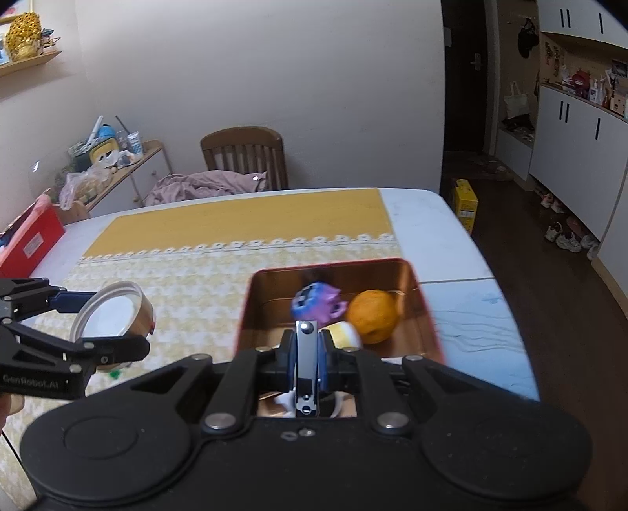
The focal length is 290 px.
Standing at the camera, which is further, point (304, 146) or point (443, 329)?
point (304, 146)

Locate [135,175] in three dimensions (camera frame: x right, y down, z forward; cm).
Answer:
(-69.0, -37.1, 98.0)

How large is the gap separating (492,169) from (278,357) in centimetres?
283.2

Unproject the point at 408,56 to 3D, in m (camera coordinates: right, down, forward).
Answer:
(0.400, -0.847, 0.892)

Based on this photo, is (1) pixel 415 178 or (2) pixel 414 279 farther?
(1) pixel 415 178

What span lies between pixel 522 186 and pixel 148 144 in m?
2.78

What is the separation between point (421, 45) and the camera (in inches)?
33.41

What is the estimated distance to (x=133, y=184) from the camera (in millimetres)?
971

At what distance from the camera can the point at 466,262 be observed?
390mm

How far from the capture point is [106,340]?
0.15m

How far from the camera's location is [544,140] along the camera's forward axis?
154.0 centimetres

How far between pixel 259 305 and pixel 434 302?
0.22m

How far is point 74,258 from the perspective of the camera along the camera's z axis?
1.797 ft

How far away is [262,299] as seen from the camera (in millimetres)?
348

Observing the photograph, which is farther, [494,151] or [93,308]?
[494,151]

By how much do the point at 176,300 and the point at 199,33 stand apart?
1135mm

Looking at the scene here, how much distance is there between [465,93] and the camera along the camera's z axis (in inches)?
84.02
